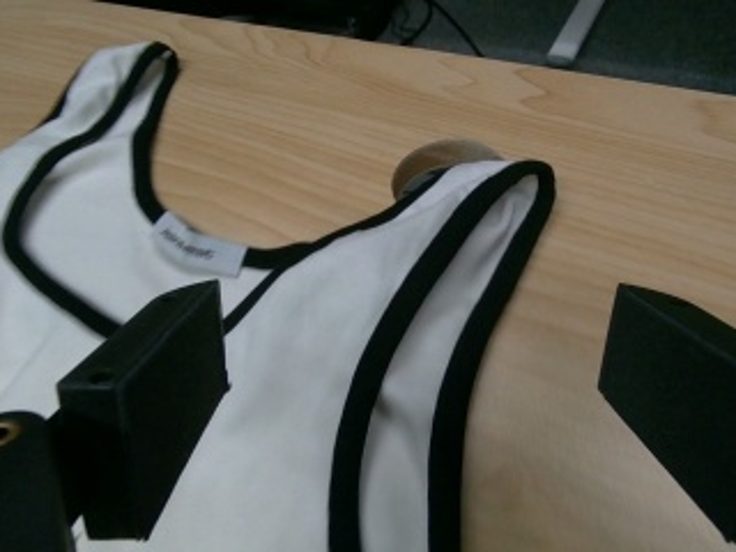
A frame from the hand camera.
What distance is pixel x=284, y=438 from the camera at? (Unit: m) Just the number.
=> 0.164
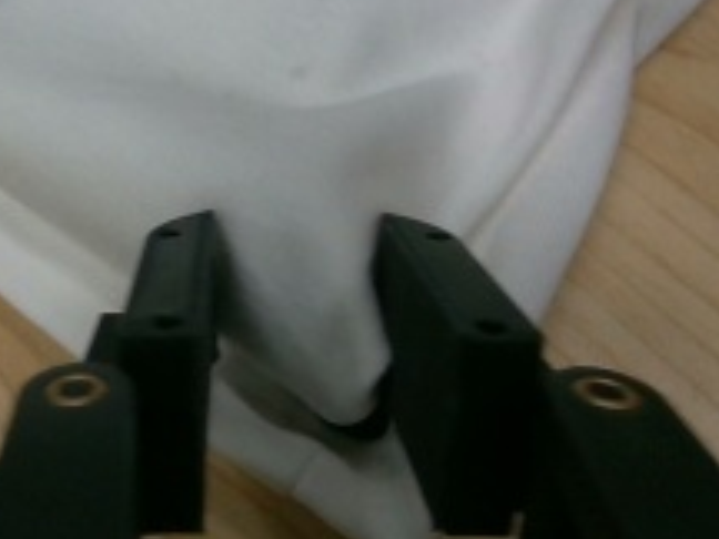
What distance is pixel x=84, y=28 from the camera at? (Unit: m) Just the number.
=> 0.126
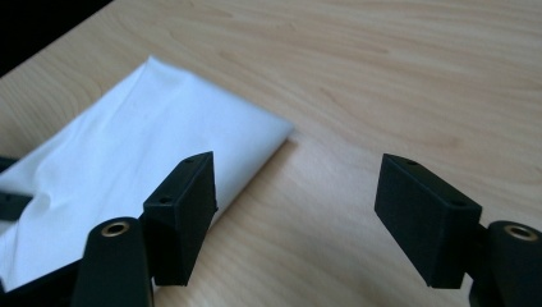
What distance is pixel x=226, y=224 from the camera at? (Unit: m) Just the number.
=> 0.170
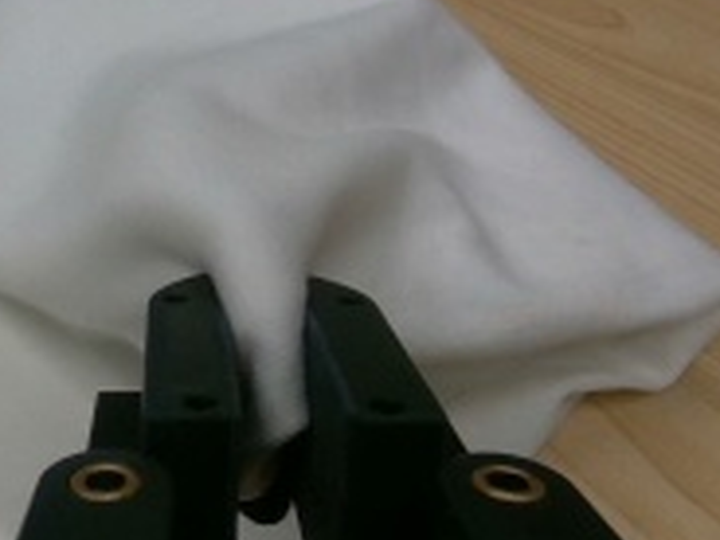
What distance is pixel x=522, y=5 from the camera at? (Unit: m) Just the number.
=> 0.255
